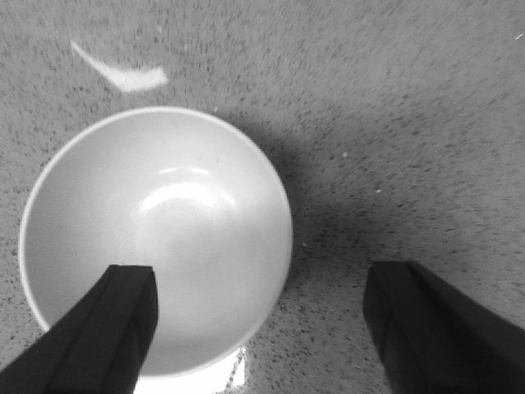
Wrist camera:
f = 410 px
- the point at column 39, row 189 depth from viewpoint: 20.7 cm
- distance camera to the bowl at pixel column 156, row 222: 25.0 cm
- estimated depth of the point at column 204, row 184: 25.1 cm
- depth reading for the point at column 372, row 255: 25.4 cm
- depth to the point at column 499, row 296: 24.7 cm
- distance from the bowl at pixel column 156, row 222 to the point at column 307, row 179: 9.9 cm
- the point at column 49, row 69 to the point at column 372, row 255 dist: 25.1 cm
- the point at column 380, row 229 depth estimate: 25.8 cm
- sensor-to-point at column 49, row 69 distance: 28.6 cm
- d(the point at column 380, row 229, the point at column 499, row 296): 7.9 cm
